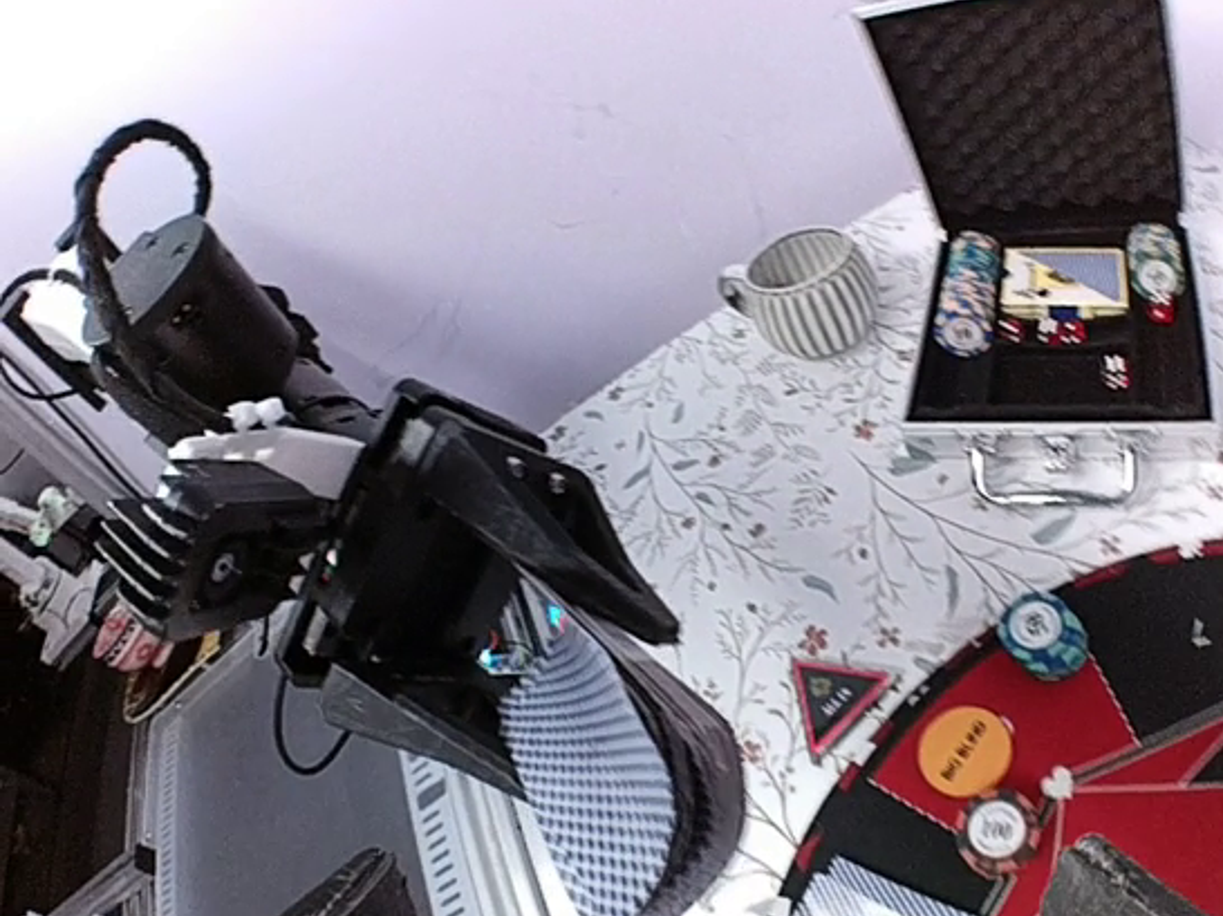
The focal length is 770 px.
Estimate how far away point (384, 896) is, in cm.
8.5
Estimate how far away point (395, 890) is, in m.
0.089
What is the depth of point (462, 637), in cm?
24.3
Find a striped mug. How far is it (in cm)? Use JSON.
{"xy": [809, 287], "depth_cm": 52.6}
